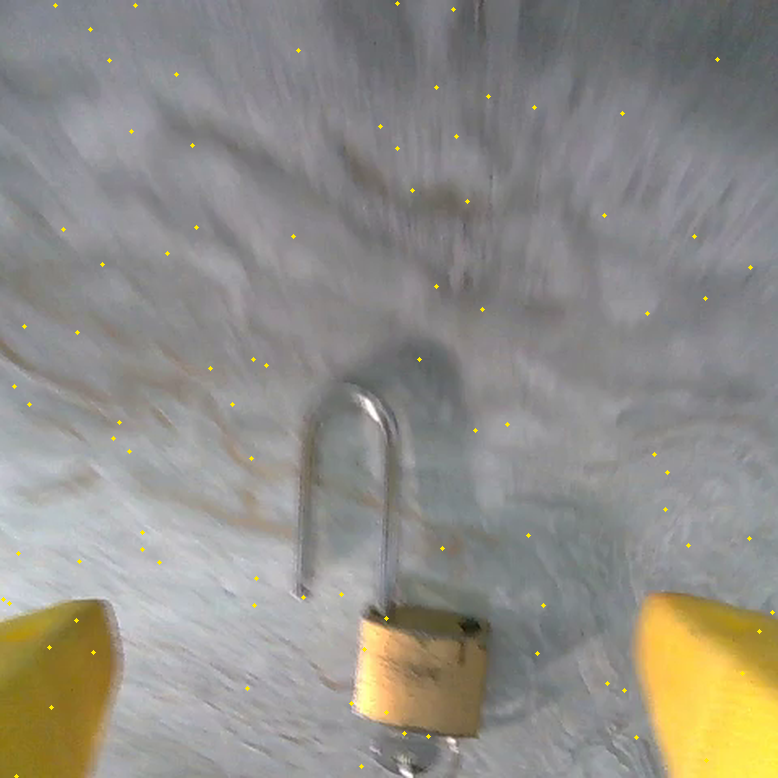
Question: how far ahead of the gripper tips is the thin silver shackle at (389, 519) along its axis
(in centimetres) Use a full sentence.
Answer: In the gripper's forward direction, the gap from the tips to the thin silver shackle at (389, 519) measures 5.7cm.

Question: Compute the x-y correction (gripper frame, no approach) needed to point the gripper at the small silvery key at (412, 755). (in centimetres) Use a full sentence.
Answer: Depth aside, aligning with the small silvery key at (412, 755) needs a move of 1.0cm right and 8.5cm down.

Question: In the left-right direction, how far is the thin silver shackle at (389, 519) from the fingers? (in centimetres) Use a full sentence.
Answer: To be in line with the thin silver shackle at (389, 519), the fingertips should slide 0.4cm right.

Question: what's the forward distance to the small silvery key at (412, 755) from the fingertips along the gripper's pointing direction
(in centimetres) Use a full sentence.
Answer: The forward distance from the fingertips along the tool axis to the small silvery key at (412, 755) is 3.8cm.

